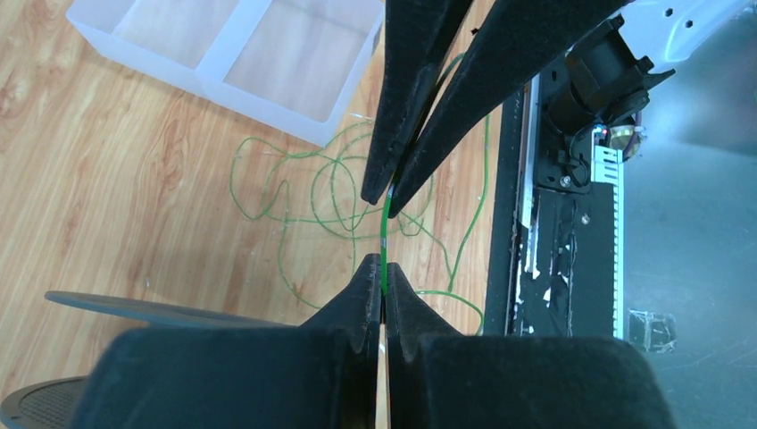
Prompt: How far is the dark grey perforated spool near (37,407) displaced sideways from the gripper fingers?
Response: left by 0.196 metres

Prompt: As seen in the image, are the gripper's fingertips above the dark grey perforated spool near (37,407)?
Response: yes

